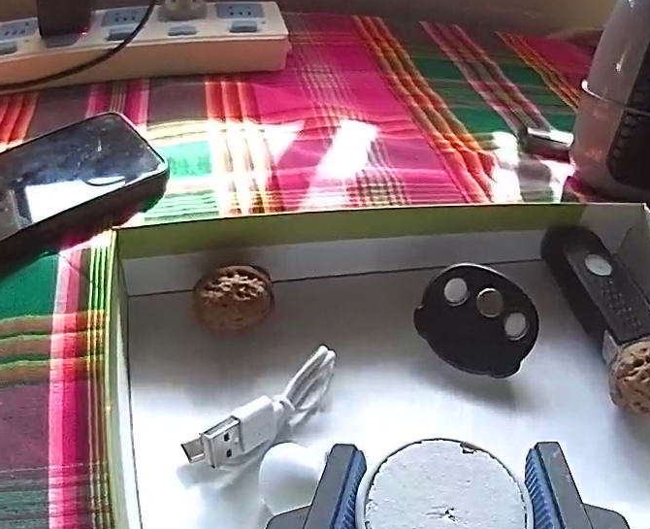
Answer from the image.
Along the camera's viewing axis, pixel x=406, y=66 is 43 centimetres out.
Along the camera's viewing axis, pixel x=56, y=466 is 18 centimetres out.
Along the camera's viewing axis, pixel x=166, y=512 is 17 centimetres out.
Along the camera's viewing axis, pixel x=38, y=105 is 34 centimetres out.
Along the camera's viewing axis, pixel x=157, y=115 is 34 centimetres out.
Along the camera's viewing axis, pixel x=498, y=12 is 54 centimetres out.
